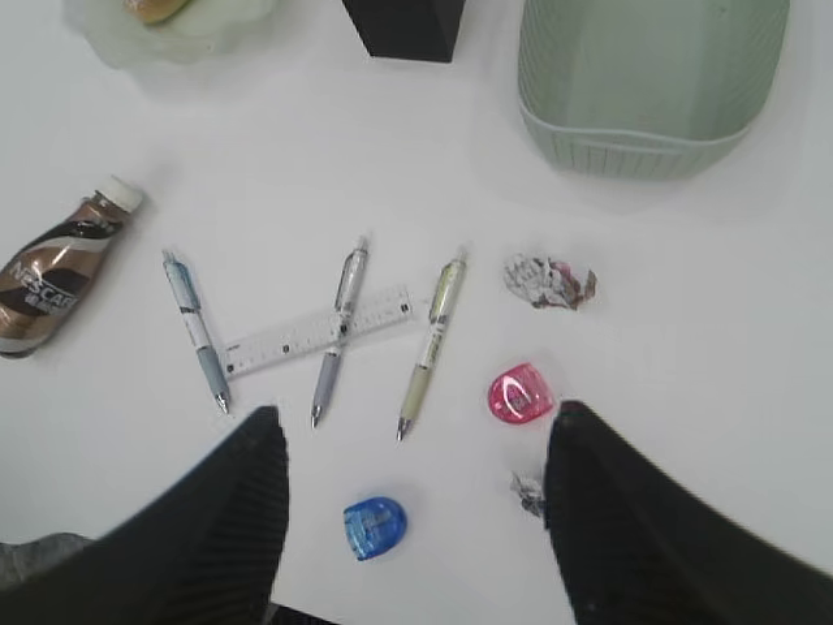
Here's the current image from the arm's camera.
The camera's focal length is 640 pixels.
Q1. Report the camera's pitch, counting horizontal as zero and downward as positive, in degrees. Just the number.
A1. 73

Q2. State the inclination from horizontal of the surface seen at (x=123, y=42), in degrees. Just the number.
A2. 46

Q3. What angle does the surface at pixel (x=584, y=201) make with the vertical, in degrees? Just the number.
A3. 90

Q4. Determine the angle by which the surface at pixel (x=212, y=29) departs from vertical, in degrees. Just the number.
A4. 85

